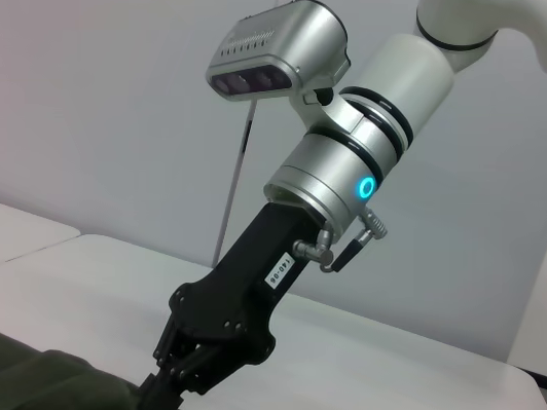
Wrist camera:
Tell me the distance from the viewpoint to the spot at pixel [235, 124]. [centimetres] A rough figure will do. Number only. 77
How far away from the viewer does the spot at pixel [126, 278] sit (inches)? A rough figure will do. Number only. 27
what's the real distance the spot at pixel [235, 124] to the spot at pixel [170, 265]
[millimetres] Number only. 193
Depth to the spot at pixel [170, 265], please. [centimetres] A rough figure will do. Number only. 77
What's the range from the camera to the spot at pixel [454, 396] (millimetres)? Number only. 610
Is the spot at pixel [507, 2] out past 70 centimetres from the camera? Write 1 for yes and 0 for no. 0
